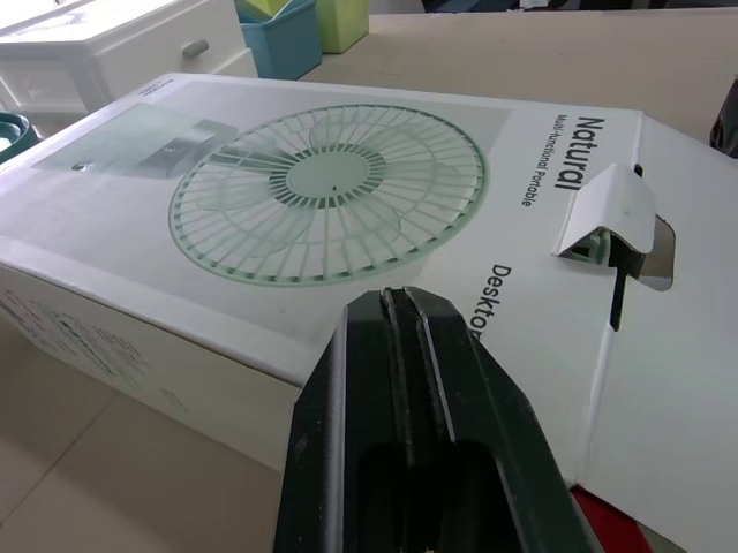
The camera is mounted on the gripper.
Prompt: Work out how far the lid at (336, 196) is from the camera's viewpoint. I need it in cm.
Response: Approximately 15 centimeters.

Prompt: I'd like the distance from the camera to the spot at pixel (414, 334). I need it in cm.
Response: Approximately 8 centimeters.

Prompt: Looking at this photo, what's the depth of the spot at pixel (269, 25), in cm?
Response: Approximately 40 centimeters.

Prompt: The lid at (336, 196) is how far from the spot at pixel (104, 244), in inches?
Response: Approximately 3 inches.

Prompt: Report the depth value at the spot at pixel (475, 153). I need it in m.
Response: Approximately 0.16 meters.

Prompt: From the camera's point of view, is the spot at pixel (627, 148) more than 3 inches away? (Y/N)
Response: Y.

